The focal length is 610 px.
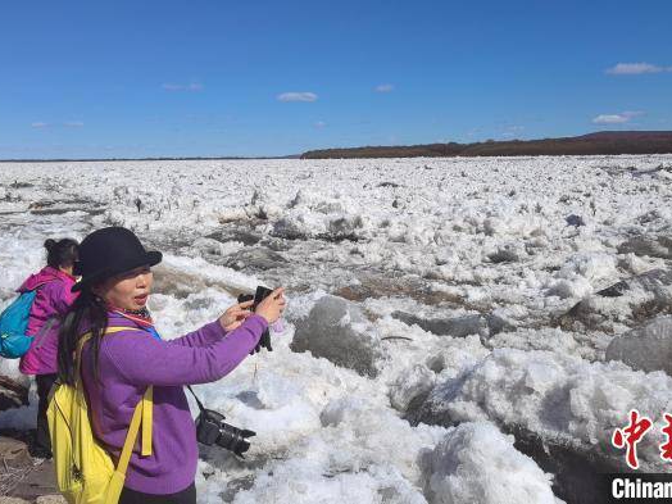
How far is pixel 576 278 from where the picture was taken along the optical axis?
20.8 feet

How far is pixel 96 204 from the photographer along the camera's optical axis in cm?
1474

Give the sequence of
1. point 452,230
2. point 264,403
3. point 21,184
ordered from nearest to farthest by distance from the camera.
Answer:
1. point 264,403
2. point 452,230
3. point 21,184

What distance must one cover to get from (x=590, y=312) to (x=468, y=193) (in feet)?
31.0

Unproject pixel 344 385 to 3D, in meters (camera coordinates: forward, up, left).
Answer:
(4.10, -0.90, -0.06)

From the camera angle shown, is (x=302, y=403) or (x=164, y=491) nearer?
(x=164, y=491)

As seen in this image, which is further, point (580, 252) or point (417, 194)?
point (417, 194)

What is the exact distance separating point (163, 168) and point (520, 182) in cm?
2294

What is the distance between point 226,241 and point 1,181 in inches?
695

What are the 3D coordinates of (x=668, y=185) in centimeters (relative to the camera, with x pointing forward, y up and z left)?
(1369, 149, -741)

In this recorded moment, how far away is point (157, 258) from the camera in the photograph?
6.46 feet

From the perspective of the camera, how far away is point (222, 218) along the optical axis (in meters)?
11.4

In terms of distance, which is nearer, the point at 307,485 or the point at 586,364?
the point at 307,485

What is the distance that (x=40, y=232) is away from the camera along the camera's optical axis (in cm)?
1041

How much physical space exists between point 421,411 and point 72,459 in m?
2.25

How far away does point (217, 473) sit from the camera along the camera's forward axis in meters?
2.96

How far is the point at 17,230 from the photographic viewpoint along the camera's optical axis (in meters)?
10.7

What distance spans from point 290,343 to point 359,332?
1.84ft

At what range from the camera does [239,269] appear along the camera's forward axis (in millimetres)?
7725

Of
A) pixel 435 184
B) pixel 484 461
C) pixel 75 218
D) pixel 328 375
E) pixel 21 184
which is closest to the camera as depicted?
pixel 484 461

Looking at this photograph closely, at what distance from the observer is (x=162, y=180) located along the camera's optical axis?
885 inches

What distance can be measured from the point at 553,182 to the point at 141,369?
616 inches

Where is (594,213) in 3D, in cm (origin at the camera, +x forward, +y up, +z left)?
(1028, 64, -433)
